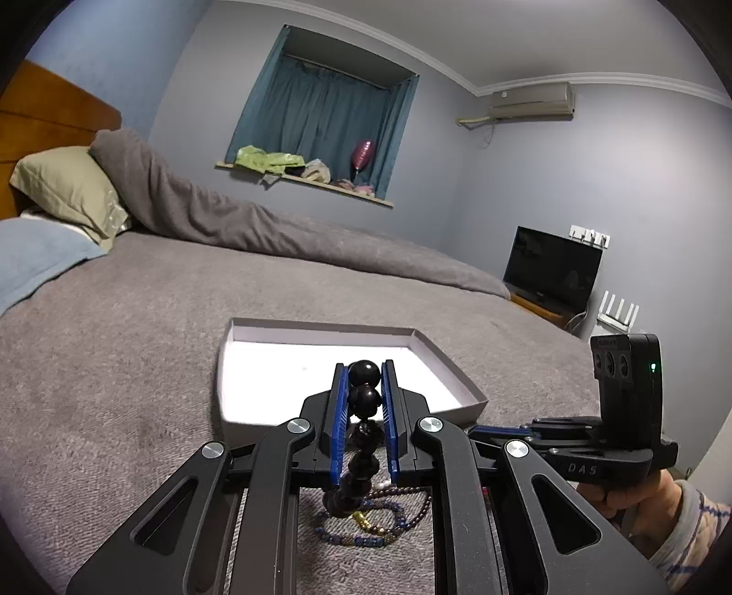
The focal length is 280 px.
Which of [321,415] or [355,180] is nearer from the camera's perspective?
[321,415]

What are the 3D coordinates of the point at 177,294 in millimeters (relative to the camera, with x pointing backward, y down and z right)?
(-434, -15, -346)

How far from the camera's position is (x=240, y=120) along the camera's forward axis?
174.7 cm

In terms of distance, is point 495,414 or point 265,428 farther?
point 495,414

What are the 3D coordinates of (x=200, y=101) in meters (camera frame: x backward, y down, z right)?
(-1.524, -1.599, -1.323)

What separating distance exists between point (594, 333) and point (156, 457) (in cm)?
189.9

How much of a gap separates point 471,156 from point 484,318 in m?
2.534

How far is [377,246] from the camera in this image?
41.02 inches

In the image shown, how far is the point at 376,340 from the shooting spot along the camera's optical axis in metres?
0.443

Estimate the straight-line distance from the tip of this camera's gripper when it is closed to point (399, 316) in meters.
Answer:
0.522

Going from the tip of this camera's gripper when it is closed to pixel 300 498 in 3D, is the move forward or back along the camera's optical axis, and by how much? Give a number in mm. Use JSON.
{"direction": "forward", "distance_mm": 38}

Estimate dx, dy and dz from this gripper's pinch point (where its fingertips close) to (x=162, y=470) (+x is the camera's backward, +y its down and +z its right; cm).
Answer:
(-1.0, 9.1, -15.2)

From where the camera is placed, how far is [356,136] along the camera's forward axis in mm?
2747

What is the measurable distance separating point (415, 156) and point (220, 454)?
9.489ft

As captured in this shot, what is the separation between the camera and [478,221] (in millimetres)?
2472

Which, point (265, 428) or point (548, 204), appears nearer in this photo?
point (265, 428)

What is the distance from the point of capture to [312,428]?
7.7cm

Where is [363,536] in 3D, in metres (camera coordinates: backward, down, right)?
(-0.147, 0.163, -0.002)

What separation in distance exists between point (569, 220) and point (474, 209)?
1.059m

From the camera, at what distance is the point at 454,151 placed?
8.595 feet

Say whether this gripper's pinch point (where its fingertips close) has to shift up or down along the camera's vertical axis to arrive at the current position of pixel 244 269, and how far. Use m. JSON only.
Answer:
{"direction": "up", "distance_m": 0.119}

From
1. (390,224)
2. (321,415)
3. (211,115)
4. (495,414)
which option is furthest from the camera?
(390,224)

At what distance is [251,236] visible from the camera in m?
0.839

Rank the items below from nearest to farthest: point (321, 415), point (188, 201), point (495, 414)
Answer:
1. point (321, 415)
2. point (495, 414)
3. point (188, 201)

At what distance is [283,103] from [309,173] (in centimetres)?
97.3

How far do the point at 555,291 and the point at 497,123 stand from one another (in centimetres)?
190.2

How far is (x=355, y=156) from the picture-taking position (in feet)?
9.107
